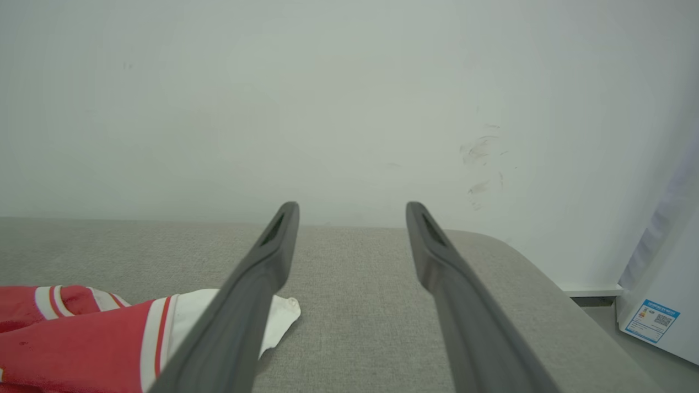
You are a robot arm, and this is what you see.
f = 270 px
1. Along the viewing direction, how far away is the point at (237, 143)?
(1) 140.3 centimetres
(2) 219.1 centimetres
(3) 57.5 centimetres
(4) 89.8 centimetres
3
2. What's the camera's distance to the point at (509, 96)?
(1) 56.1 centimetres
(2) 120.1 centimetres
1
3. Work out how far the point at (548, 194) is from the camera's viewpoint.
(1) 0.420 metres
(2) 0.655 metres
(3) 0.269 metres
2
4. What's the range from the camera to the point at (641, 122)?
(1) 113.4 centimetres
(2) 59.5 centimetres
2
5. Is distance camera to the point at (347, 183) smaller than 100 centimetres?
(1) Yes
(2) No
1
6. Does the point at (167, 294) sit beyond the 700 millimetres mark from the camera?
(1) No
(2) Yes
1
